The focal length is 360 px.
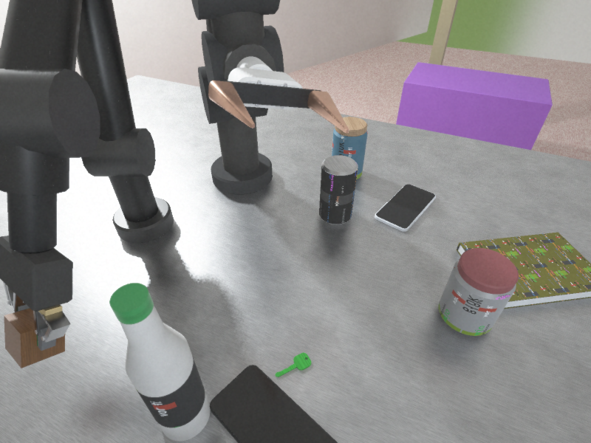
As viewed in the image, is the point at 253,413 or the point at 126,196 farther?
the point at 126,196

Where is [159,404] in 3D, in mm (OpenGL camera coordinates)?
(-135, -181, -358)

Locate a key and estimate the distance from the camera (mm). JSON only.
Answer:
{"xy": [297, 364], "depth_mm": 491}

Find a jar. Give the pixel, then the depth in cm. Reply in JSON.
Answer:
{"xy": [477, 291], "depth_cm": 47.1}

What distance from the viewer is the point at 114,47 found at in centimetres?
52.9

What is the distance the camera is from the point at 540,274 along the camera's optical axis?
59.1 cm

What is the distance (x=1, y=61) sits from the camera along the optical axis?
330 millimetres

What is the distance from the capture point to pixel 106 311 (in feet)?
1.84

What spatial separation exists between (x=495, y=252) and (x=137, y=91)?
3.963 feet

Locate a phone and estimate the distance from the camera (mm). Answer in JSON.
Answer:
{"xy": [405, 207], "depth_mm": 741}

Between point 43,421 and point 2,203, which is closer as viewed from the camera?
point 43,421

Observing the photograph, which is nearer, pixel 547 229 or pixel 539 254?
pixel 539 254

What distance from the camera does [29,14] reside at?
0.35 meters

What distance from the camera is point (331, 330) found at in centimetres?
53.4

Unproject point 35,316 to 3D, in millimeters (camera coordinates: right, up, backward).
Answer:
(-271, -99, -378)

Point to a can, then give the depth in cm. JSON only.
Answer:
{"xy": [337, 189], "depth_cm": 65.4}

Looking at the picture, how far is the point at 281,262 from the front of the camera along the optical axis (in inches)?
25.11

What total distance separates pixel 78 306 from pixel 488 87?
6.175 ft

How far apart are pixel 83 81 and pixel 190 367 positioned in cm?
30.2

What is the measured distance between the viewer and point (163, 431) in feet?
1.37

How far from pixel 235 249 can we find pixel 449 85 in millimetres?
1558
